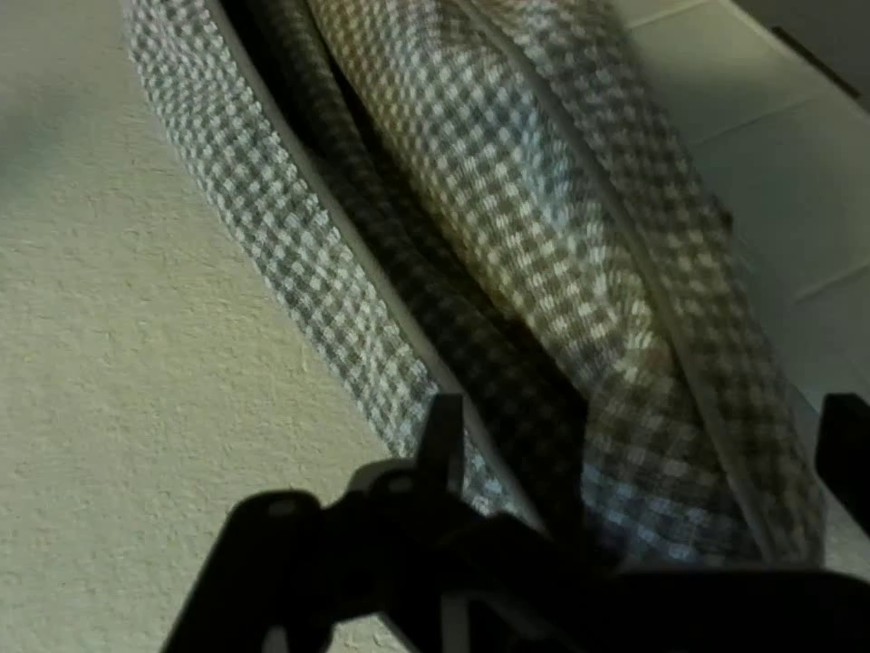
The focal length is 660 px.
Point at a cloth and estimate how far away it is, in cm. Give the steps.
Position in the image: (436, 157)
Edges: (327, 362), (690, 165)
Span in the image = √((690 − 327)² + (362 − 165)²) = 413 px
Physical span ≈ 13.5 cm
Depth = focal length × physical span / span in the image = 660 × 13.5 / 413 = 21.6 cm
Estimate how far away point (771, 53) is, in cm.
39.6
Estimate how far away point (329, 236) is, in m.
0.214
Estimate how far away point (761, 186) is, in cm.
34.4
